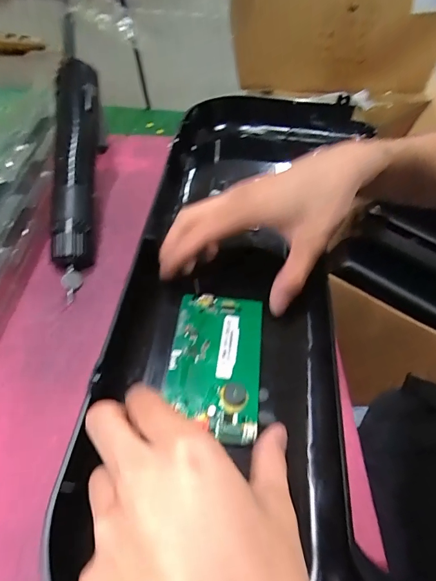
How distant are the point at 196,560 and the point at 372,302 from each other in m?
0.576

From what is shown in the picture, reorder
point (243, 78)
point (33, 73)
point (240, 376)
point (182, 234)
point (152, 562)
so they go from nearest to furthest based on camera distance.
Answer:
point (152, 562) → point (240, 376) → point (182, 234) → point (33, 73) → point (243, 78)

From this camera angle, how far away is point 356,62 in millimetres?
1063

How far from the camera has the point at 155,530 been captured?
0.465 ft

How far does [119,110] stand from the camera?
0.508 metres

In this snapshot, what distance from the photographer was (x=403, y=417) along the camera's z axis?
1.367 feet

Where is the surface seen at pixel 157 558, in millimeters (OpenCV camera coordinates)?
(-21, 90, 136)

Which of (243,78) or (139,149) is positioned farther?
(243,78)

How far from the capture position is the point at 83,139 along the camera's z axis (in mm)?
364

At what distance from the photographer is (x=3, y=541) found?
21.2cm

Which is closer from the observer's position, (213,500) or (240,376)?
(213,500)

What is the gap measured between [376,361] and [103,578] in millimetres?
586

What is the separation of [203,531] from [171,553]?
0.012 m

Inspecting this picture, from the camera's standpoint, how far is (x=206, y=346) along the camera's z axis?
279mm

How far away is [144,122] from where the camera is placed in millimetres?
502

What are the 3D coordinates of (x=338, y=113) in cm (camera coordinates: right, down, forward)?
(13.5, -19.9, 45.1)

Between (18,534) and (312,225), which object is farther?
(312,225)

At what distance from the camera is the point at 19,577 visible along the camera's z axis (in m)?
0.202

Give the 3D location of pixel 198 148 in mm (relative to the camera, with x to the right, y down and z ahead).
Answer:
(-21, -153, 434)

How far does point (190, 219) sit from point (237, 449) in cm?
16.3

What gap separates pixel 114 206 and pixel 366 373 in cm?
48.5

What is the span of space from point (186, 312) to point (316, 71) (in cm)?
101.6

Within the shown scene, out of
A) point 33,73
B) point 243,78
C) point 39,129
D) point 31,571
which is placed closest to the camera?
point 31,571
